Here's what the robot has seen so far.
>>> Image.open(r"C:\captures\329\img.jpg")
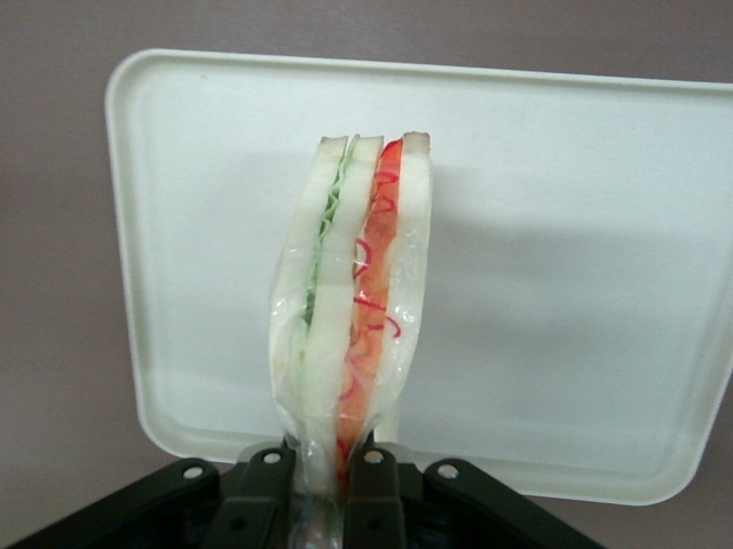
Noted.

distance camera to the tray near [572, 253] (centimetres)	26.1
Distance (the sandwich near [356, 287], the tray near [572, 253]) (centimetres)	18.0
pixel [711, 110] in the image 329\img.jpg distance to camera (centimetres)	23.3
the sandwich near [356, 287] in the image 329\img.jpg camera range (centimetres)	13.1
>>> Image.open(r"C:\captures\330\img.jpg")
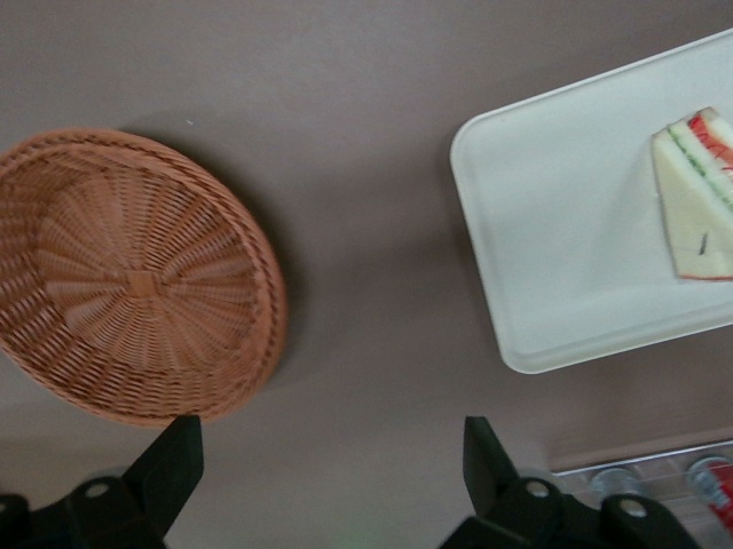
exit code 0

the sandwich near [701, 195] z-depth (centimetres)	35.3
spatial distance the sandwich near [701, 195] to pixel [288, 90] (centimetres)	34.7
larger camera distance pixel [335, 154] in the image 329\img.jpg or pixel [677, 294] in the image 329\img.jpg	pixel [677, 294] in the image 329\img.jpg
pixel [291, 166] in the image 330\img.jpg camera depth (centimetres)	39.7
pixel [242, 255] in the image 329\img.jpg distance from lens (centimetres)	28.0
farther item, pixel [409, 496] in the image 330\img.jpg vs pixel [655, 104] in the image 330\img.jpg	pixel [409, 496] in the image 330\img.jpg
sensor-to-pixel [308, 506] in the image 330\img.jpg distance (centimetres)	56.3
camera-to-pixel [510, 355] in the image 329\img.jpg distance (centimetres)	28.3
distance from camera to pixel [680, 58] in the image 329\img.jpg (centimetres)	22.7
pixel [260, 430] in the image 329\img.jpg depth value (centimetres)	31.8
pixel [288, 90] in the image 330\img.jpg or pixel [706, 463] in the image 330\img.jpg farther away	pixel [706, 463] in the image 330\img.jpg
